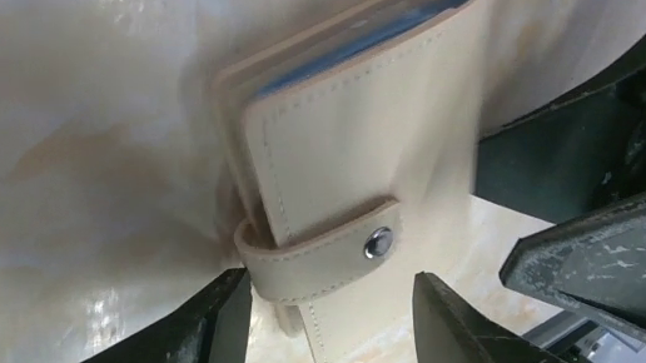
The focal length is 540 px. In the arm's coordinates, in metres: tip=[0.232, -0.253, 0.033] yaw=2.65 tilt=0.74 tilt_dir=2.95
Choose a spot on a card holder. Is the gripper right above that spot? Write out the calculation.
Card holder: at (347, 107)
Going straight down, the gripper lands at: (328, 286)
Error right in the image ≈ 0.009 m
Error up in the image ≈ 0.050 m
Image right, in the arm's axes = (cos(yaw), sin(yaw)) = (cos(2.65), sin(2.65)) = (-0.882, 0.472)
Image up, in the arm's axes = (-sin(yaw), cos(yaw)) = (-0.472, -0.882)
Move = error right * image right + error up * image up = 0.009 * (-0.882, 0.472) + 0.050 * (-0.472, -0.882) = (-0.032, -0.040) m
Target = tip + move = (0.232, -0.253) + (-0.032, -0.040) = (0.200, -0.293) m
Length of the move = sqrt((-0.032)^2 + (-0.040)^2) = 0.051 m
Lined up (within 0.02 m)? 0.051 >= 0.02, so no
